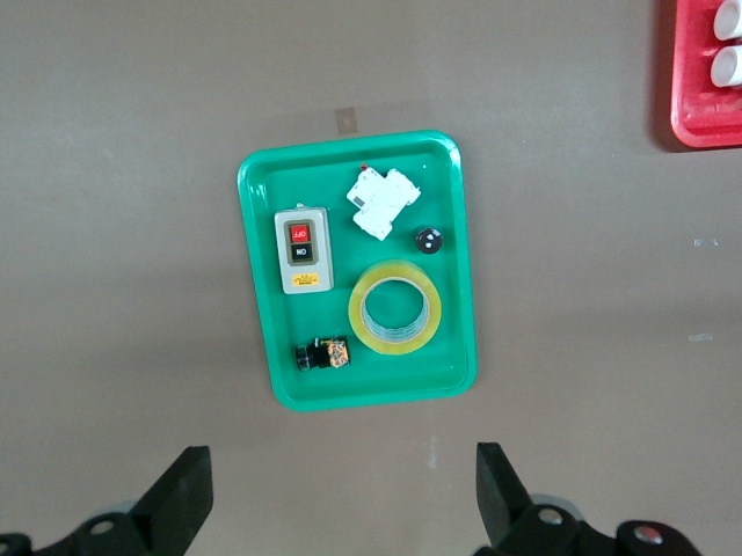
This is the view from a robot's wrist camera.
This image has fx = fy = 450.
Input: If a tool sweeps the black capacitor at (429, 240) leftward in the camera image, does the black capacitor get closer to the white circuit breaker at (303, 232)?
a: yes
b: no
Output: a
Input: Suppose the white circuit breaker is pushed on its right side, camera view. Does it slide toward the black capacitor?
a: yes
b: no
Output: b
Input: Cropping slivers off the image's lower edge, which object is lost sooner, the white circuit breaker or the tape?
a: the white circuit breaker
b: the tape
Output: b
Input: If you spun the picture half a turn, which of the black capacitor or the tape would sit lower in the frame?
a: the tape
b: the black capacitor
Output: b
